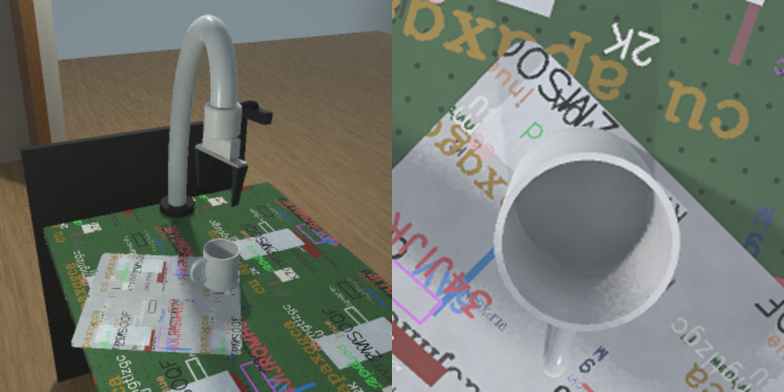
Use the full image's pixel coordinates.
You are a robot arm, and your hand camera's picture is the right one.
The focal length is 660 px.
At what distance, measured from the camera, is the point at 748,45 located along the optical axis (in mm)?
330

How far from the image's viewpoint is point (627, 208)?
0.342 metres

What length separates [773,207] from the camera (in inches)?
13.77

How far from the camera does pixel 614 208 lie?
13.46 inches

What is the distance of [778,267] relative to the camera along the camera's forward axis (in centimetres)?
35.8

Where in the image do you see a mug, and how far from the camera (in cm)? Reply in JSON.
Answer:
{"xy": [584, 236], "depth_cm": 34.5}

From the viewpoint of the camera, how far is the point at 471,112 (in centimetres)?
33.2
